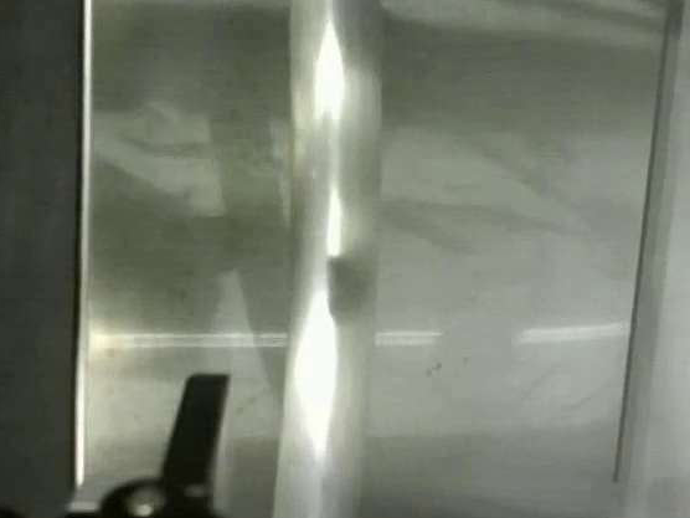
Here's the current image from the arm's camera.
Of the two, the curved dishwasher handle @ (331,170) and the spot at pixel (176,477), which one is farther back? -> The curved dishwasher handle @ (331,170) lies farther out.
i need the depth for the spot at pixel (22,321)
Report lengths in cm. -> It's roughly 23.2 cm from the lens.
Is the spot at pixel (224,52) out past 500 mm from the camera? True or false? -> False
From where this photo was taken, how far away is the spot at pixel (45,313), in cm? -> Close to 23.7 cm.
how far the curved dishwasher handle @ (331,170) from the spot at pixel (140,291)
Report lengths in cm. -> Somewhere around 6.9 cm.
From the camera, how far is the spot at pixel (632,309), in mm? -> It's 886 mm away.
